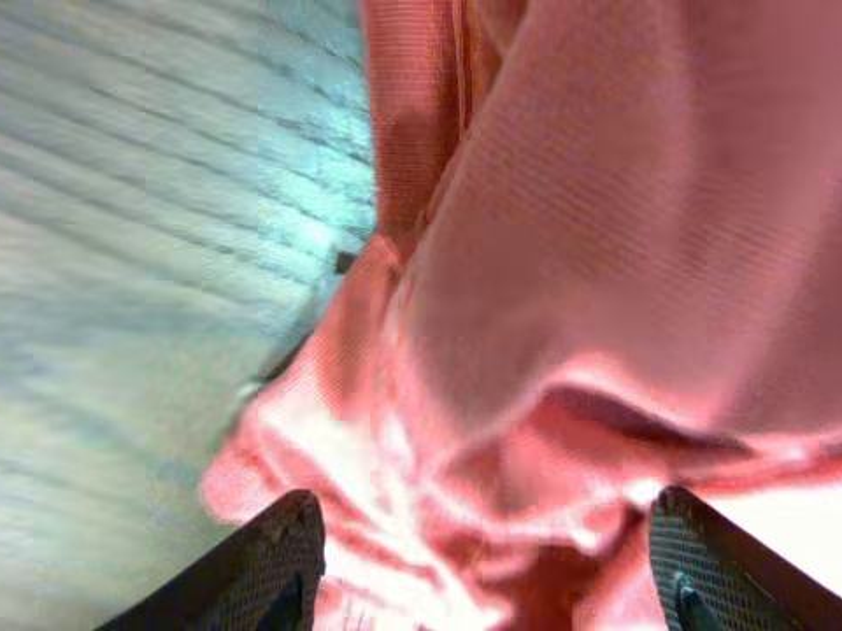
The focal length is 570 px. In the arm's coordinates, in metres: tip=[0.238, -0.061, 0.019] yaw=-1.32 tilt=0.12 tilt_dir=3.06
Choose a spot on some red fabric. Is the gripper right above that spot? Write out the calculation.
Red fabric: pixel (690, 286)
Spot straight below the gripper: (485, 445)
Error right in the picture ~ 0.032 m
Error up in the picture ~ 0.035 m
Picture right, in the arm's axes = (cos(yaw), sin(yaw)) = (cos(-1.32), sin(-1.32)) = (0.248, -0.969)
Picture up, in the arm's axes = (-sin(yaw), cos(yaw)) = (0.969, 0.248)
Move = error right * picture right + error up * picture up = 0.032 * (0.248, -0.969) + 0.035 * (0.969, 0.248) = (0.042, -0.022) m
New position = tip + move = (0.238, -0.061) + (0.042, -0.022) = (0.280, -0.083) m
Length of the move = sqrt(0.042**2 + (-0.022)**2) = 0.047 m
Lined up (within 0.02 m)? 0.047 >= 0.02, so no
